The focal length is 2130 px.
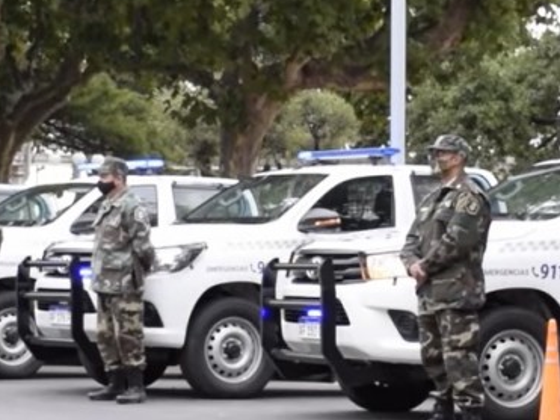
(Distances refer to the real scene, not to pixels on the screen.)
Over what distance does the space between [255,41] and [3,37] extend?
3.92 m

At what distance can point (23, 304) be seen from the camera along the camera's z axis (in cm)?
1751

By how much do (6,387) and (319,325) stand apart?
13.3ft

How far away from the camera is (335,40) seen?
31972 mm

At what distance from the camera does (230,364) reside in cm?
1664

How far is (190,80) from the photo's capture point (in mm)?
34950

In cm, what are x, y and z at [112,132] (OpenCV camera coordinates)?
(-414, -192, 5253)

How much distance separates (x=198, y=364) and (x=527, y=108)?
39.1 m

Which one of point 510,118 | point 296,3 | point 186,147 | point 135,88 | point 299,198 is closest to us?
point 299,198

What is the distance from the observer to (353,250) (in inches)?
565

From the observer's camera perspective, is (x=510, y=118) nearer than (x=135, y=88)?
No

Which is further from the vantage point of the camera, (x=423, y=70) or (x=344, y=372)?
(x=423, y=70)

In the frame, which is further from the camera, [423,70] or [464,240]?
[423,70]

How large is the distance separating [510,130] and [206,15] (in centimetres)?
2379

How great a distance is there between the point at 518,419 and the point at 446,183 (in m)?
1.76

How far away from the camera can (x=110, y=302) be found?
16.0 meters

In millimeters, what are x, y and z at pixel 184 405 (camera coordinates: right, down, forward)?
(-716, 1472, 16060)

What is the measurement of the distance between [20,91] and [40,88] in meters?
1.98

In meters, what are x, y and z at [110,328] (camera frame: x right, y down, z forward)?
(-1.28, 0.89, 16.09)

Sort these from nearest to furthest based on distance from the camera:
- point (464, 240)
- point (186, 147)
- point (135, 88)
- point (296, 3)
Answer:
point (464, 240) → point (296, 3) → point (135, 88) → point (186, 147)

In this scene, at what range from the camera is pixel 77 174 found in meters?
21.3

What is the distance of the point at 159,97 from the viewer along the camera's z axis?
63.6 meters

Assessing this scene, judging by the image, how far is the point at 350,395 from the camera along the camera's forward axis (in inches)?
608
